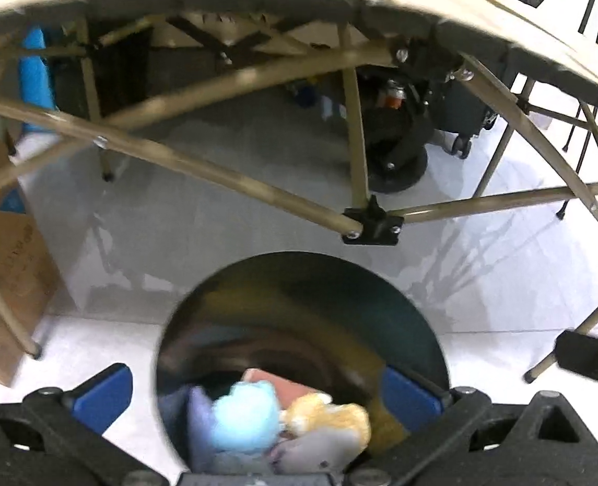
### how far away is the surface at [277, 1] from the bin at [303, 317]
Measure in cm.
30.2 cm

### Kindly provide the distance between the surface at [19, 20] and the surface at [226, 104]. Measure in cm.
97.3 cm

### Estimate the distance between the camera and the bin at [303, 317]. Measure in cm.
37.3 cm

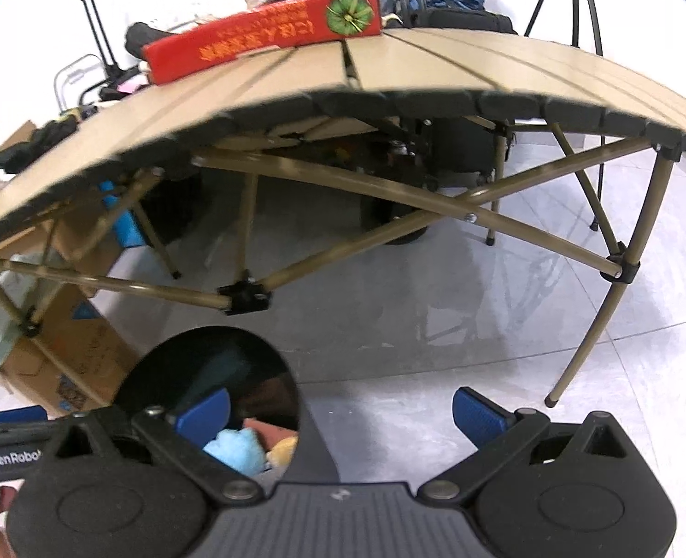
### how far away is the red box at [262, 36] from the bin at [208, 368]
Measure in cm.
42.6 cm

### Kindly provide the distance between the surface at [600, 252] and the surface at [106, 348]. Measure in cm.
118.8 cm

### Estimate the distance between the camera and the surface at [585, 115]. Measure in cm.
10.5 cm

